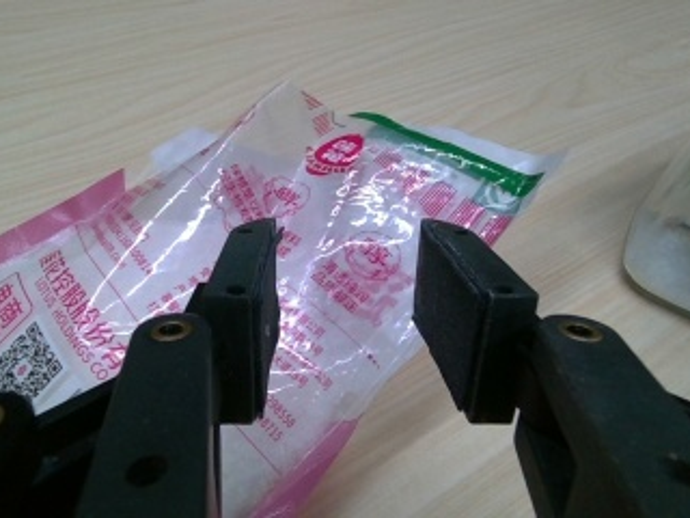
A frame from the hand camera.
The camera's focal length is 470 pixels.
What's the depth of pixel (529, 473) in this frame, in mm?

Approximately 73 millimeters.

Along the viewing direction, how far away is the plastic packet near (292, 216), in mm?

176 millimeters, roughly.

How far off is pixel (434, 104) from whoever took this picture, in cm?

The depth is 29.9 centimeters.

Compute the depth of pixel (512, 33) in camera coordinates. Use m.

Approximately 0.377 meters.

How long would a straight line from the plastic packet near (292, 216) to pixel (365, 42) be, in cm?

About 22.4 centimeters.

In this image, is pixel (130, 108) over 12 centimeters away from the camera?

Yes.

